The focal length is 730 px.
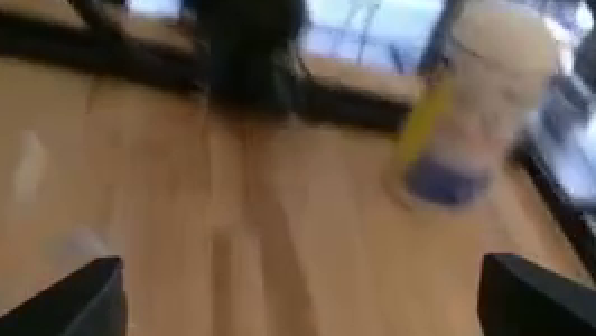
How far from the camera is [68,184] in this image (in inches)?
24.77

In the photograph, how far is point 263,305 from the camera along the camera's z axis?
1.931 ft

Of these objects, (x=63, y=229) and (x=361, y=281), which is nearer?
(x=63, y=229)

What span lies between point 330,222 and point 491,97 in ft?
0.626

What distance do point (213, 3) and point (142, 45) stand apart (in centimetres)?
34.8

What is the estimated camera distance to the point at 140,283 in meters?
0.565

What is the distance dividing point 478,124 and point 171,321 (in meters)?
0.345

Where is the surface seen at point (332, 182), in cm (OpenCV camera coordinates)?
(3.5, 1.5, 76.5)

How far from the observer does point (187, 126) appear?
0.764m

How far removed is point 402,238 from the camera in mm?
723

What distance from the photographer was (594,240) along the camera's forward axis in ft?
2.643

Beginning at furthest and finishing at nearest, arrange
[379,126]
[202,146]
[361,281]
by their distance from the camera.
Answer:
[379,126] → [202,146] → [361,281]

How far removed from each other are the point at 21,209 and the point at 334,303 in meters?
0.274

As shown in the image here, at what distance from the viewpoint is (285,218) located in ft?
2.266

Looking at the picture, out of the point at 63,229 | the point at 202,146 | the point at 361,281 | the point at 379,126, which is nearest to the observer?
the point at 63,229

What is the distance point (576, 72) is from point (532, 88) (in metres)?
2.804

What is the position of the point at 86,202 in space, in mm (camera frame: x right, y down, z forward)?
(-185, 30, 618)

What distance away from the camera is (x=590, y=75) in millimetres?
3238

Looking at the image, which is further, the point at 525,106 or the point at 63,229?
the point at 525,106

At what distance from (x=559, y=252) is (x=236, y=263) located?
373mm

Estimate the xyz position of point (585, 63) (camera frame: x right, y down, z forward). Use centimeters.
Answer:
(124.7, -45.5, 322.7)

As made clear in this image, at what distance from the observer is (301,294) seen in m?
0.613
